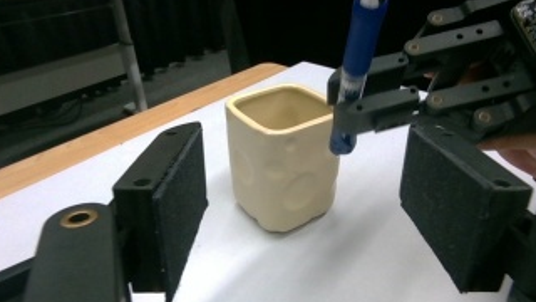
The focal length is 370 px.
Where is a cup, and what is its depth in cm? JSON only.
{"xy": [278, 118], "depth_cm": 35.4}
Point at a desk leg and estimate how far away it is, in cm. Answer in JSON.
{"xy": [118, 5], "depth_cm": 159.5}
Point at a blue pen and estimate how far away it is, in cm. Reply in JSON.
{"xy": [369, 9], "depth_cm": 12.7}
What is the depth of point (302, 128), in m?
0.272
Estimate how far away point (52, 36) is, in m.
1.779
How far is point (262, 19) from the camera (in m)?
1.387
